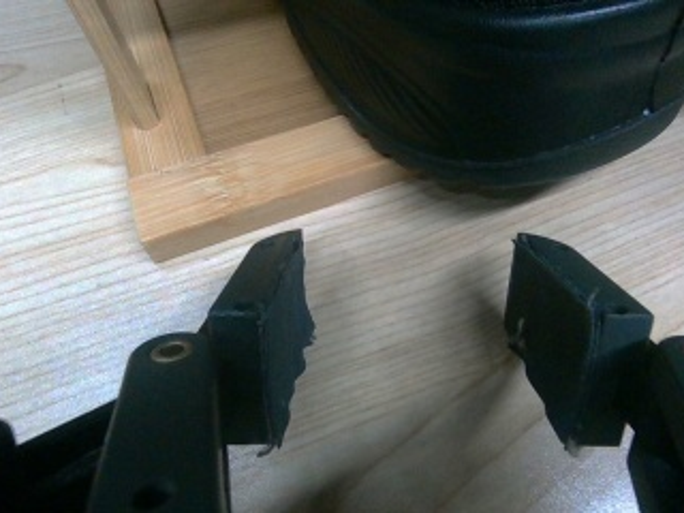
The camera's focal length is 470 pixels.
Could you estimate how far point column 676, row 201 is from the camera, in inches?
Answer: 4.8 inches.
Determine whether point column 140, row 135 is located at a distance greater than 2 inches from the camera. (Y/N)
Answer: Y.
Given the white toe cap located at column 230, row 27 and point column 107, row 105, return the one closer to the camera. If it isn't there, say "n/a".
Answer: n/a
camera to the black shoe located at column 509, row 86 distance pls
[inches]
If it isn't there, say "n/a".
Answer: 3.3 inches.
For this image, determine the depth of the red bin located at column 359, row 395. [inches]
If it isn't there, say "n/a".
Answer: n/a
